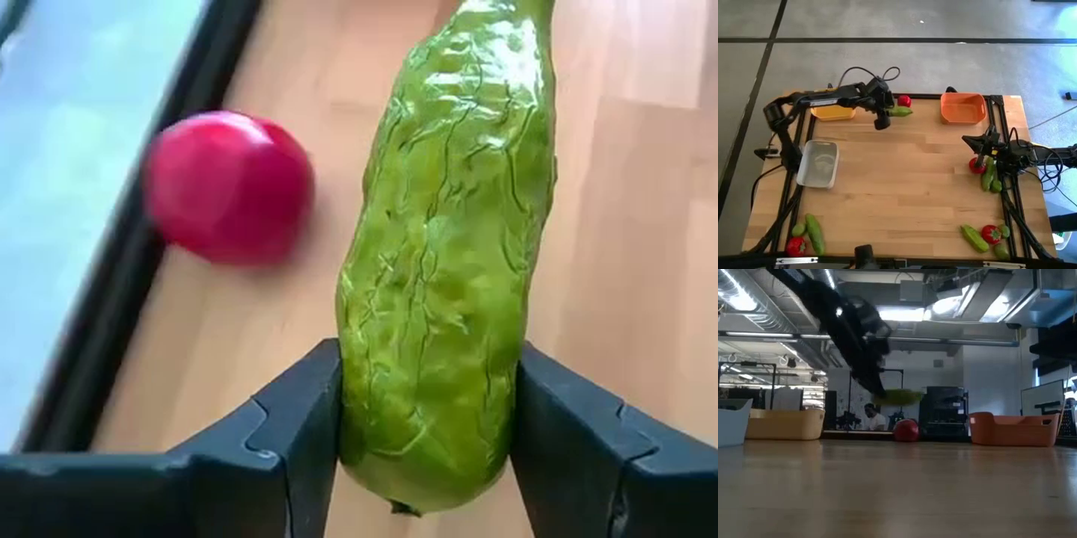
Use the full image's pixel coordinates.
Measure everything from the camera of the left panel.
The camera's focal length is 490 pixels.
Checking point (x=535, y=196) against point (x=303, y=97), the farther from the camera turns out to be point (x=303, y=97).
The depth of the green cucumber near (x=452, y=245) is 87 millimeters.
The camera sees point (x=476, y=215) at a depth of 88 millimeters.
Point (x=455, y=375) and point (x=660, y=419) differ in depth, and the closer of them is point (x=455, y=375).
The depth of point (x=397, y=242) is 91 millimeters.
Going straight from the green cucumber near (x=452, y=245) to point (x=660, y=419) covers 168 millimeters.
Point (x=603, y=458) appears at a camera distance of 60 millimeters.
